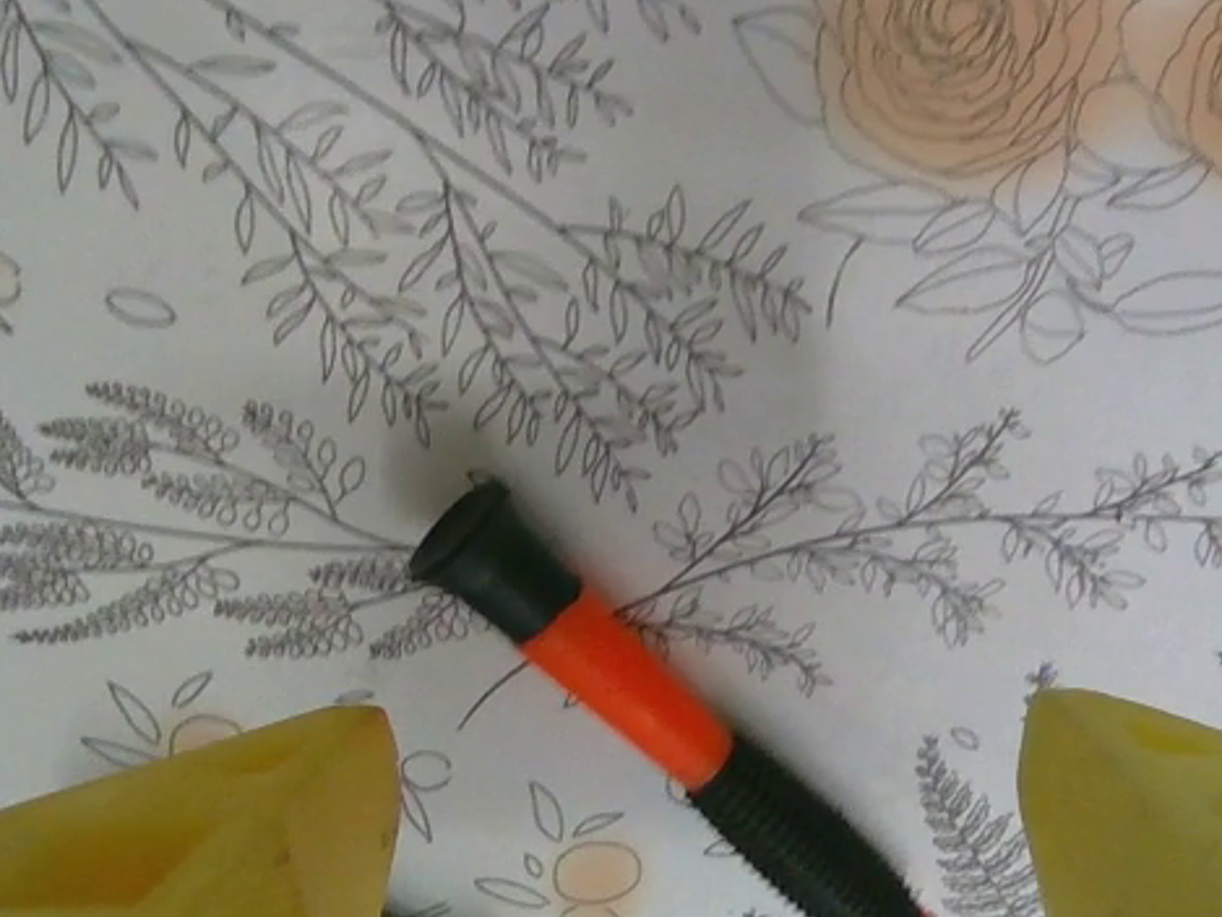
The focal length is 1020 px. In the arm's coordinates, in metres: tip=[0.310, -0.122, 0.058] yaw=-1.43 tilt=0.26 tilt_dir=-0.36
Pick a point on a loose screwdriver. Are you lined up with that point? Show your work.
Loose screwdriver: pixel (631, 702)
Spot straight below the gripper: (664, 557)
Gap right in the picture: about -0.006 m
Gap up in the picture: about -0.018 m
Picture right, in the arm's axes = (cos(yaw), sin(yaw)) = (cos(-1.43), sin(-1.43)) = (0.140, -0.990)
Picture up, in the arm's axes = (-sin(yaw), cos(yaw)) = (0.990, 0.140)
Move = gap right * picture right + gap up * picture up = -0.006 * (0.140, -0.990) + (-0.018) * (0.990, 0.140) = (-0.019, 0.003) m
New position = tip + move = (0.310, -0.122) + (-0.019, 0.003) = (0.291, -0.119) m
Length of the move = sqrt((-0.019)^2 + 0.003^2) = 0.019 m
Lined up (within 0.02 m)? 0.019 < 0.02, so yes
